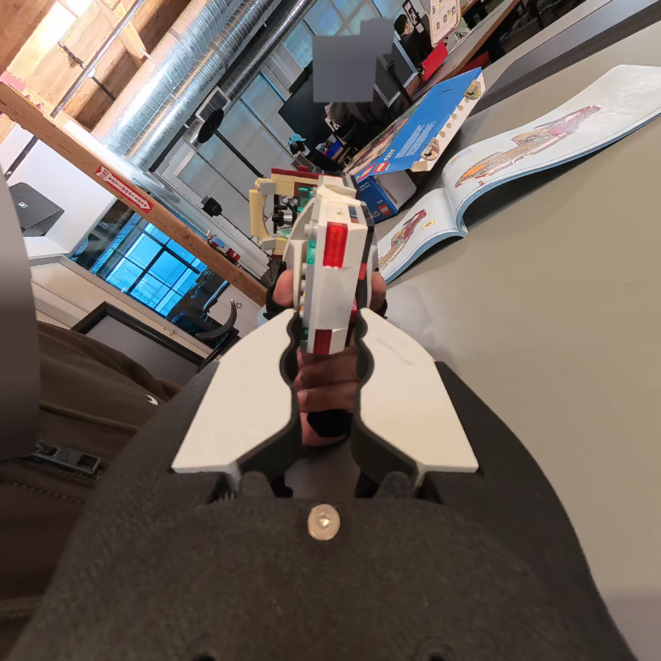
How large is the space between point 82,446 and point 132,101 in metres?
5.028

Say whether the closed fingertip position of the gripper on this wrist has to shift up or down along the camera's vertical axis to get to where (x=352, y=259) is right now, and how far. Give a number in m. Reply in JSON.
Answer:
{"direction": "up", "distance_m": 0.021}

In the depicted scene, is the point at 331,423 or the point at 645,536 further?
the point at 331,423

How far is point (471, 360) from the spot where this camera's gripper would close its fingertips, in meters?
0.115

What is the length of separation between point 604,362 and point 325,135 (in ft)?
19.348

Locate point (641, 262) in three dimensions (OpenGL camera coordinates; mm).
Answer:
(171, 37, -153)

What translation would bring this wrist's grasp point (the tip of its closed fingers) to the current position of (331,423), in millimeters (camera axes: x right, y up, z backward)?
(2, -76, -56)

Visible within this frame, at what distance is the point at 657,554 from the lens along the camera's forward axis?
9.4 cm

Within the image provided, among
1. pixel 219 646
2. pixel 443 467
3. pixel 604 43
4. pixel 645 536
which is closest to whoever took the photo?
pixel 219 646

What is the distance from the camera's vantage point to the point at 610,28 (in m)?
0.325

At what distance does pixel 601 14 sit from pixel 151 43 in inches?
222.79

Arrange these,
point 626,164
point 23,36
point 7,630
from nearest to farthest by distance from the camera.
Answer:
point 7,630, point 626,164, point 23,36

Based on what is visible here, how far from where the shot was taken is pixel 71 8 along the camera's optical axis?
1.847 meters

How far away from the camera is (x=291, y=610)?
0.040 m

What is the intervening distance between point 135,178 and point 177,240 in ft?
7.187

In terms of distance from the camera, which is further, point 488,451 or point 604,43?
point 604,43

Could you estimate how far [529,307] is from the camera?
18.5cm

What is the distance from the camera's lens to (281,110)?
191.68 inches

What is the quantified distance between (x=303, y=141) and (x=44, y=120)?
9.148ft

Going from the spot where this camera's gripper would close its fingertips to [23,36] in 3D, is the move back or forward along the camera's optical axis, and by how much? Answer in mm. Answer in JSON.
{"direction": "forward", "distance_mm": 1908}

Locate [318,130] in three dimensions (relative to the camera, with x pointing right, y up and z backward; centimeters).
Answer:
(-20.9, 352.1, -487.8)

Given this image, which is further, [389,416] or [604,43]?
[604,43]

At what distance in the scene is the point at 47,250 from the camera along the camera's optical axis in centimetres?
325.0

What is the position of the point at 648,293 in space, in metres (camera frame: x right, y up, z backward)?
(0.163, 0.019, -0.142)

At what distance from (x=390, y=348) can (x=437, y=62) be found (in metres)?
2.989

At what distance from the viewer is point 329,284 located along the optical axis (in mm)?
121

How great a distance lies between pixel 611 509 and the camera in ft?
0.354
